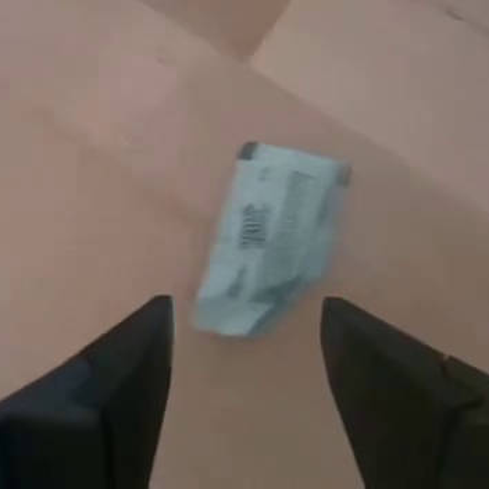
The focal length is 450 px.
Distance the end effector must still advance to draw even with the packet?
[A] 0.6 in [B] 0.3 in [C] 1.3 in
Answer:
C
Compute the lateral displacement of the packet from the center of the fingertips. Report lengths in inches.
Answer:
Right by 0.3 in.
